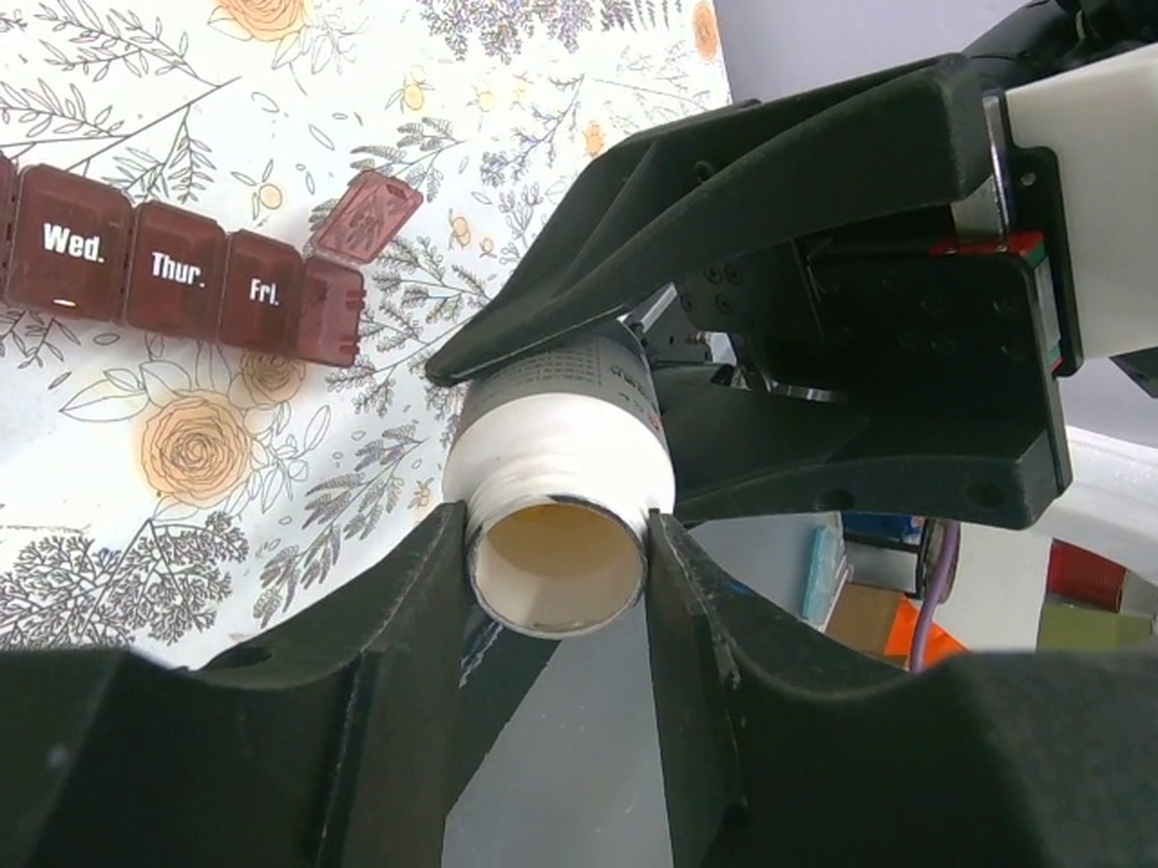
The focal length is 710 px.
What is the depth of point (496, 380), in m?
0.16
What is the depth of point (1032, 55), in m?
0.18
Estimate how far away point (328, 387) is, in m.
0.29
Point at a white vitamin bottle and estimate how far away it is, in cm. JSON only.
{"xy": [556, 462], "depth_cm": 13.4}
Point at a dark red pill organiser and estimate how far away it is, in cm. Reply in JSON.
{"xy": [154, 266], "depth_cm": 21.4}
